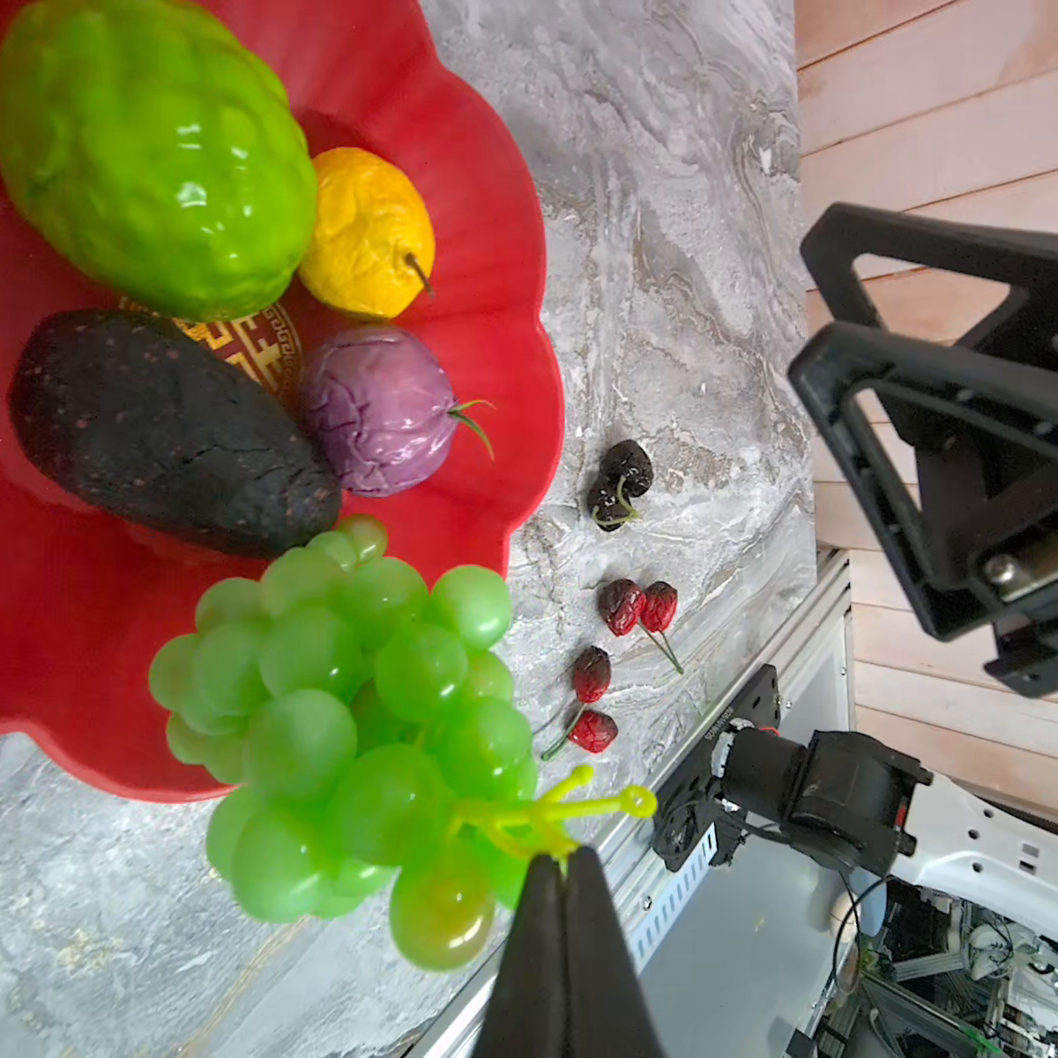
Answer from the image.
Would the camera flash's light be stronger by the time it reached the yellow fruit at (359, 273) than at the bumpy lime-green fruit at (147, 137)?
(a) no (b) yes

(a)

Suppose something hits the bumpy lime-green fruit at (147, 137) on the side next to the yellow fruit at (359, 273). Does the bumpy lime-green fruit at (147, 137) move right or left in the image?
(a) left (b) right

(a)

To remove the bumpy lime-green fruit at (147, 137) from the shot by discarding one half, left or right, which half goes?
(a) right (b) left

(b)

Which side of centre would the yellow fruit at (359, 273) appear on in a copy of this photo wrongly mirrored left-to-right twice, left or right?
(a) right (b) left

(b)

Cropping away the upper part of the picture bit by bit, which of the bumpy lime-green fruit at (147, 137) or the purple fruit at (382, 413) is the last to remain?
(a) the bumpy lime-green fruit (b) the purple fruit

(b)

